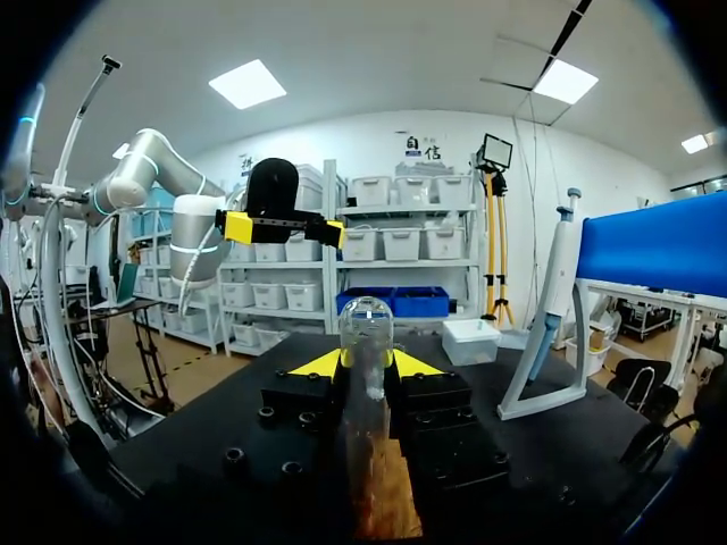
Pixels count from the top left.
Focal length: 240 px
please estimate depth for point <407, 209>
Measure in m. Format: JSON -> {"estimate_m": 1.76}
please estimate depth for point <395, 223>
Measure in m. Format: JSON -> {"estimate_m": 2.22}
please estimate depth for point <290, 150>
Measure in m. Format: JSON -> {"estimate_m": 2.46}
please estimate depth for point <442, 145>
Measure in m. Format: JSON -> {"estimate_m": 2.22}
please estimate depth for point <450, 276>
Measure in m. Format: JSON -> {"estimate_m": 2.26}
